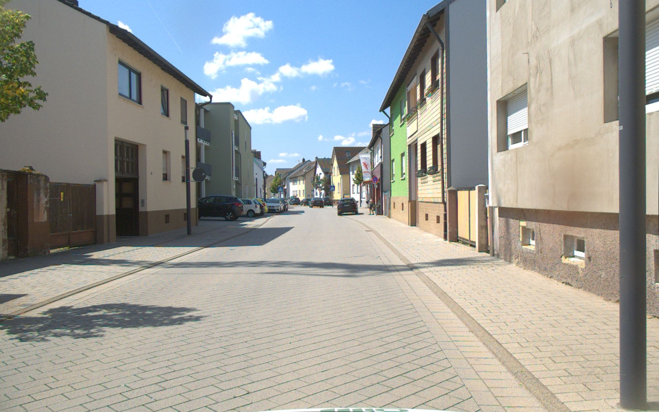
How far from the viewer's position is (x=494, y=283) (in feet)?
30.1

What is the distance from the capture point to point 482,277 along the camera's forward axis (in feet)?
32.3

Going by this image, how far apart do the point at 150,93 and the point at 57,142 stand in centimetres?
534

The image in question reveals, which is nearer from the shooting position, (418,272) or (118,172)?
(418,272)

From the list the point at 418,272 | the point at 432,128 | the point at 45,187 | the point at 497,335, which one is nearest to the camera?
the point at 497,335

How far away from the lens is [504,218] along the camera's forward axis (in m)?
12.3

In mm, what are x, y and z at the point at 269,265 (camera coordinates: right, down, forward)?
(-1450, 1318, 12222)

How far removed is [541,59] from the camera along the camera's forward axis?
31.4 feet

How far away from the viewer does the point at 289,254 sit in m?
14.7

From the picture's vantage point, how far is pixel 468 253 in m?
13.9

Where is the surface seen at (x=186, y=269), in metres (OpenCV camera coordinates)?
(-3.22, 1.38, 12.06)

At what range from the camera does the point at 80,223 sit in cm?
1801

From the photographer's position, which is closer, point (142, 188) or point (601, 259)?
point (601, 259)

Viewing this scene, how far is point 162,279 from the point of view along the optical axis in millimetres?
10512

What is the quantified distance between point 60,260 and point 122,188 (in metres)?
9.66

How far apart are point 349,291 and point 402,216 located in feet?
75.4

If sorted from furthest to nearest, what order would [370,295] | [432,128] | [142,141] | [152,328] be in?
[142,141], [432,128], [370,295], [152,328]

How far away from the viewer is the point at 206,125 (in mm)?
53662

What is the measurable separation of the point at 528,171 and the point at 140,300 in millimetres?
7052

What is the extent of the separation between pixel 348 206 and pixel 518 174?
37415 millimetres

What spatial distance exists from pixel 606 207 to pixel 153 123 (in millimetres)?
20412

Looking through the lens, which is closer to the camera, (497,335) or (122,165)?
(497,335)

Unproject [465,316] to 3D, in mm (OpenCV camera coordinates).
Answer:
(1643, 1362, 6988)
